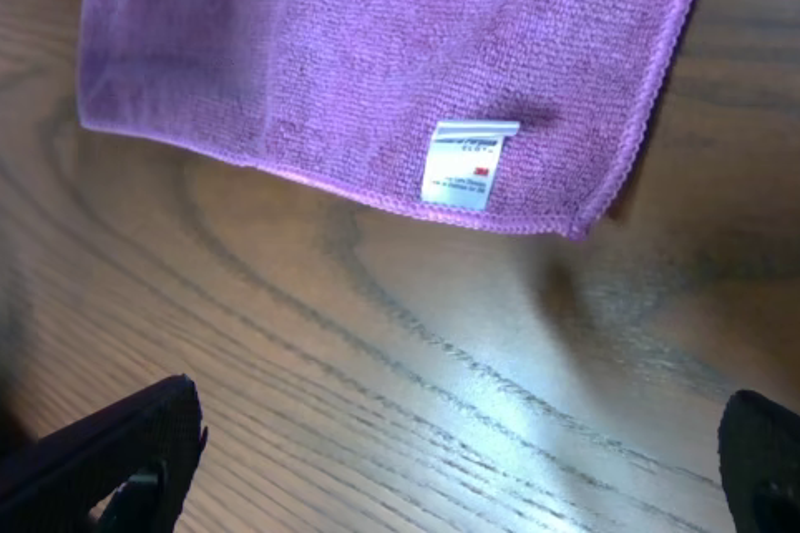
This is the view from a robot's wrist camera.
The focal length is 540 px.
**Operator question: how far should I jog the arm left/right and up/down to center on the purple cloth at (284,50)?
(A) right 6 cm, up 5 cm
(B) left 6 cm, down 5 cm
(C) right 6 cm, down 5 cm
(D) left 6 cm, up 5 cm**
(D) left 6 cm, up 5 cm

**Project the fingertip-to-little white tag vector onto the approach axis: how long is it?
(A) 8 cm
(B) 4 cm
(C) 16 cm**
(A) 8 cm

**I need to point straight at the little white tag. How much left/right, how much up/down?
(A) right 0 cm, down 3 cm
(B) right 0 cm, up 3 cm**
(B) right 0 cm, up 3 cm

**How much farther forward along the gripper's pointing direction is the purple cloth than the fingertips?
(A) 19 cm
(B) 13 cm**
(B) 13 cm

